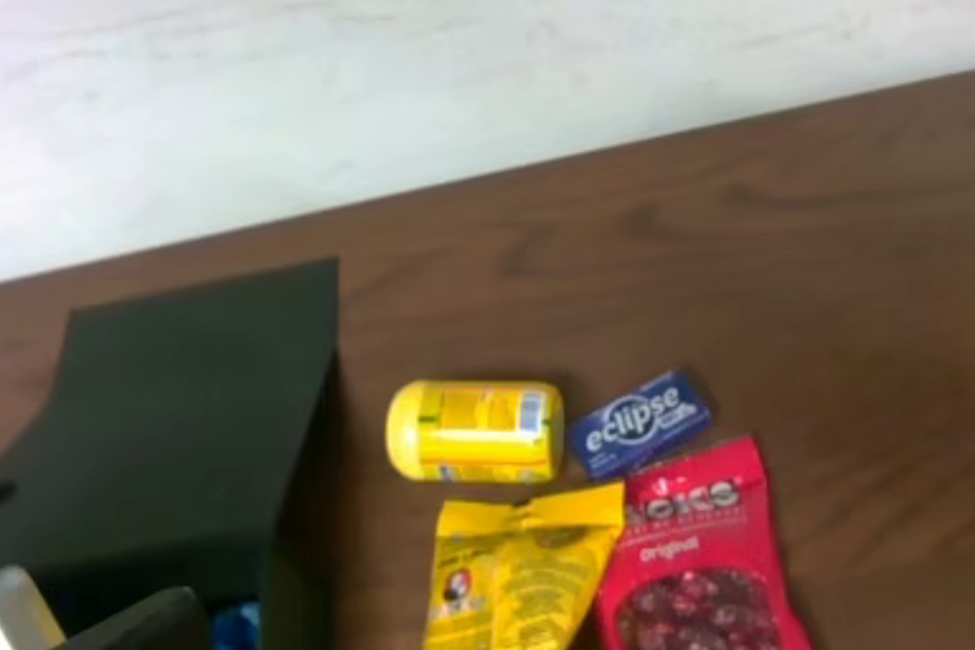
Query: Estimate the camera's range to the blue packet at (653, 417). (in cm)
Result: Looks like 47.3cm.
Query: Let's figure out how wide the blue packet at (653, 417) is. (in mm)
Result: I'd put it at 41mm.
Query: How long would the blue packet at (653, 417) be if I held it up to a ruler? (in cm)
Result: Roughly 7.6cm.
